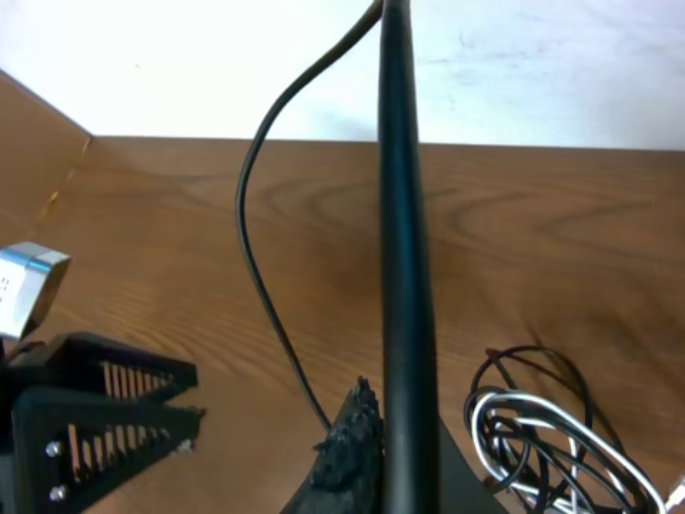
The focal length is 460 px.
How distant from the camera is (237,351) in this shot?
1.966ft

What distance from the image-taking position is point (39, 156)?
36.10 inches

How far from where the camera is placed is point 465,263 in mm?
512

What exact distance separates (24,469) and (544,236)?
464 millimetres

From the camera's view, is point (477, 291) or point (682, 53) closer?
point (682, 53)

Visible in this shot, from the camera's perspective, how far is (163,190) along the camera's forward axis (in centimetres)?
80.2

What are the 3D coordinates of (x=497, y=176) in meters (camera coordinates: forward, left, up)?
(0.539, -0.185, 0.096)

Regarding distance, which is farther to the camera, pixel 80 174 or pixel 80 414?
pixel 80 174

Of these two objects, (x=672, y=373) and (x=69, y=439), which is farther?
(x=672, y=373)

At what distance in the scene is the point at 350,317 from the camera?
1.801 ft

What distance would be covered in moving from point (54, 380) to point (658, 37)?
0.486m

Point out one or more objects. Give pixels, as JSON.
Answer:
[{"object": "taut black cable", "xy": [400, 214]}]

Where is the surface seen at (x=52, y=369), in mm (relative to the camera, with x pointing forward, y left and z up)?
(260, 157, -61)

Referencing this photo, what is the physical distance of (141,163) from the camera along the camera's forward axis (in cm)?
86.3

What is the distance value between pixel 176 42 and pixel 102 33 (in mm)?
121

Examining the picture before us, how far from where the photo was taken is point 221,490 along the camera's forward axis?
1.742ft

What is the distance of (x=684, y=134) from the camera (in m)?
0.434

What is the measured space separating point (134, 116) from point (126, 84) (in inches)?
4.01
